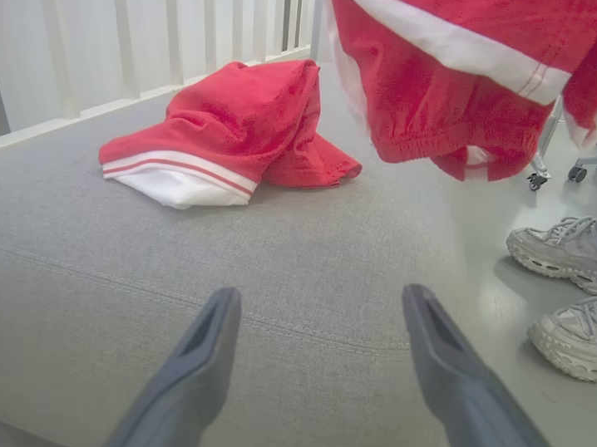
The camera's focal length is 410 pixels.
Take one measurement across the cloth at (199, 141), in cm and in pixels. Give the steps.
Real span ≈ 21.8 cm
Edges: (101, 162), (318, 116)
Span in the image = √((318 - 101)² + (162 - 116)²) = 222 px
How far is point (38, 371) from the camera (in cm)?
34.9
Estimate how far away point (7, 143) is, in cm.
67.5
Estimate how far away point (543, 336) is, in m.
0.76
